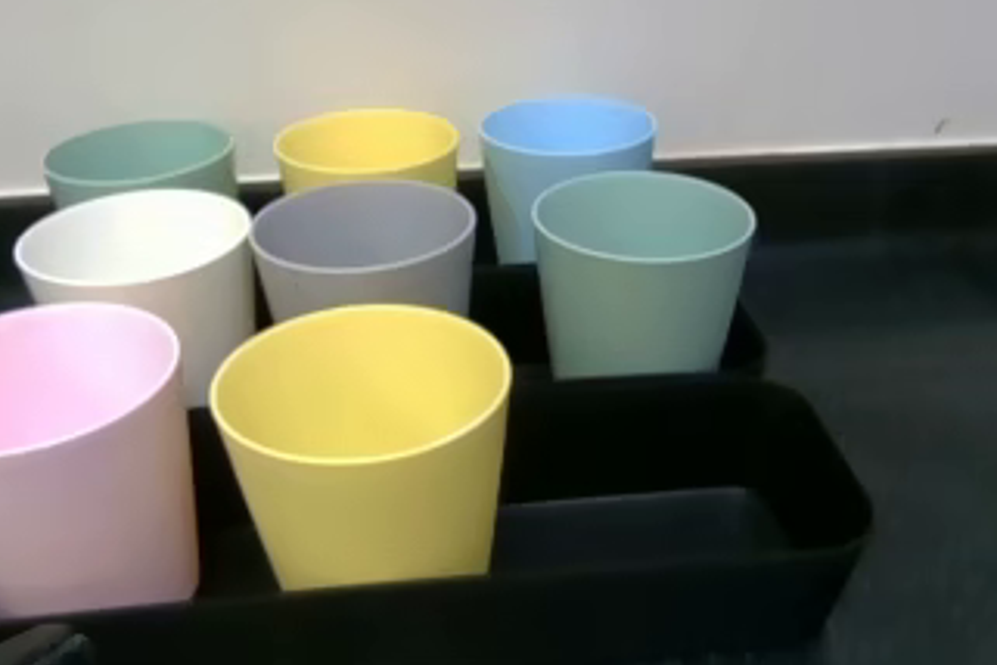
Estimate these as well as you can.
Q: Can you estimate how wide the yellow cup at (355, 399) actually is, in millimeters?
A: About 65 mm.
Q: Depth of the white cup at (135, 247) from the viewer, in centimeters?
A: About 35.7 cm.
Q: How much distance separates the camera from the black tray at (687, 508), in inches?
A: About 13.5 in.
